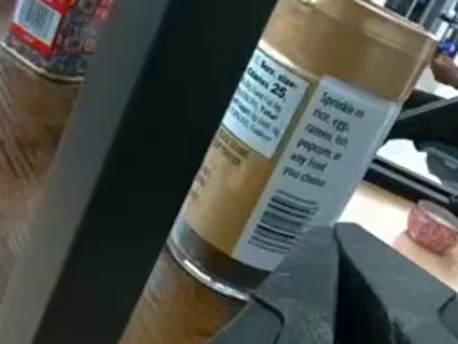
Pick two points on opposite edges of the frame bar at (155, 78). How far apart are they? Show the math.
True size ≈ 2.1 cm
Edges: (100, 53), (223, 110)
Apparent size = sqrt((223 - 100)^2 + (110 - 53)^2) = 136 px
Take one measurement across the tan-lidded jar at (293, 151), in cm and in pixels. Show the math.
True size ≈ 11.6 cm
Edges: (225, 292), (367, 2)
Apparent size = sqrt((367 - 225)^2 + (292 - 2)^2) = 323 px
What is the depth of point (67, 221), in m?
0.09
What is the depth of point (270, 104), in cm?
19.3
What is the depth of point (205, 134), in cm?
9.0
